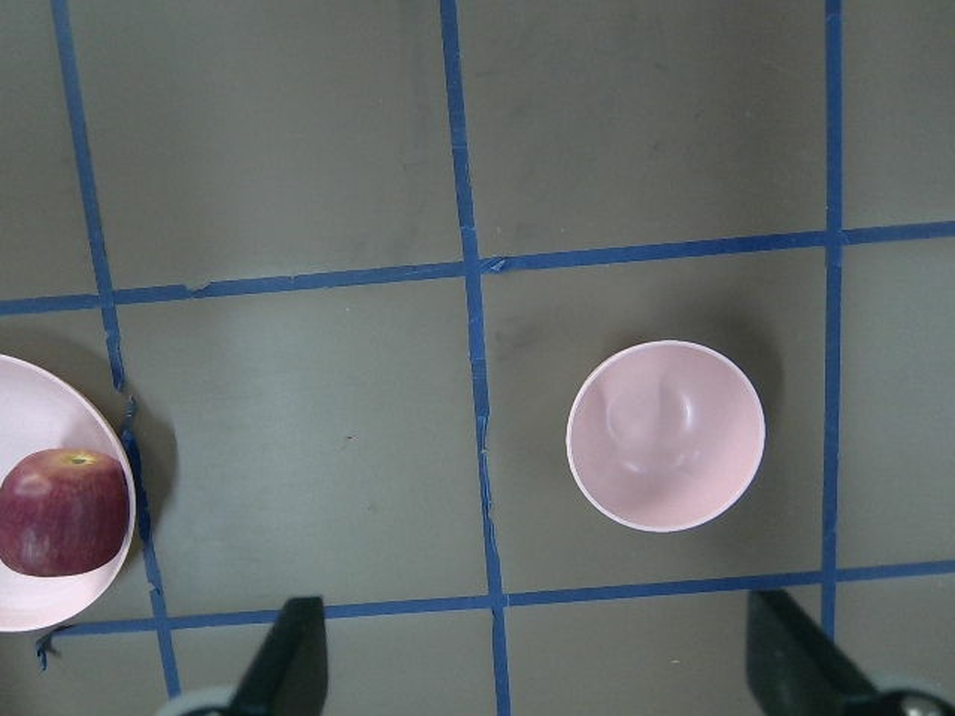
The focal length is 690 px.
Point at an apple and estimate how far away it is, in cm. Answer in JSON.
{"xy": [64, 495], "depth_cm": 41.0}
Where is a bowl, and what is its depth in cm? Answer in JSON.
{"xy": [664, 424], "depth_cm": 46.6}
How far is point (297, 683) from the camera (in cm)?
12.3
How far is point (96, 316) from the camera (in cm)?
46.1
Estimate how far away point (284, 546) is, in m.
0.49
